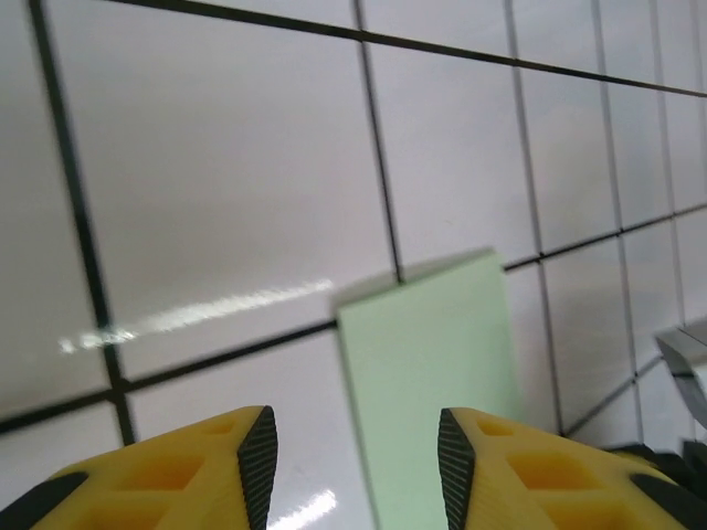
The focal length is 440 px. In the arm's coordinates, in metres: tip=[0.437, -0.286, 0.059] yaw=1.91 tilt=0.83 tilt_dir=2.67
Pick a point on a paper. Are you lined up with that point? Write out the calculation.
Paper: pixel (428, 345)
Going straight down, the gripper lands at: (257, 389)
Gap right in the picture ≈ 0.073 m
Gap up in the picture ≈ 0.008 m
Picture right, in the arm's axes = (cos(yaw), sin(yaw)) = (cos(1.91), sin(1.91)) = (-0.333, 0.943)
Picture up, in the arm's axes = (-sin(yaw), cos(yaw)) = (-0.943, -0.333)
Move = gap right * picture right + gap up * picture up = 0.073 * (-0.333, 0.943) + 0.008 * (-0.943, -0.333) = (-0.032, 0.066) m
New position = tip + move = (0.437, -0.286) + (-0.032, 0.066) = (0.405, -0.220) m
Length of the move = sqrt((-0.032)^2 + 0.066^2) = 0.073 m
Lined up (within 0.02 m)? 0.073 >= 0.02, so no
